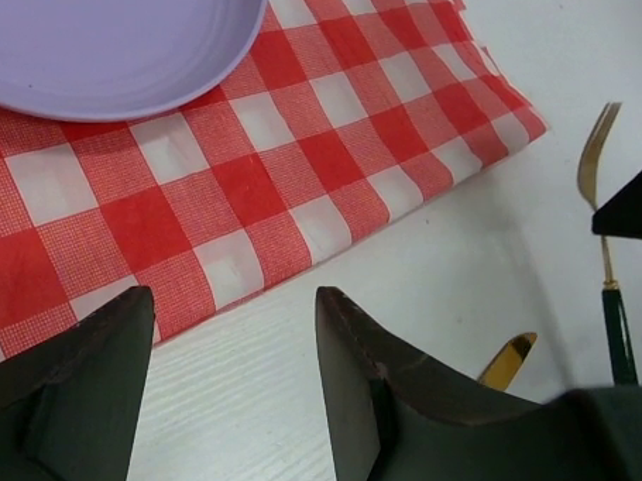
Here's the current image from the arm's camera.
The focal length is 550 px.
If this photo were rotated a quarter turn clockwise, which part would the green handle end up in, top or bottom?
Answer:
bottom
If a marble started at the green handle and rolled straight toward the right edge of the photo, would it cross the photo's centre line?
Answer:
no
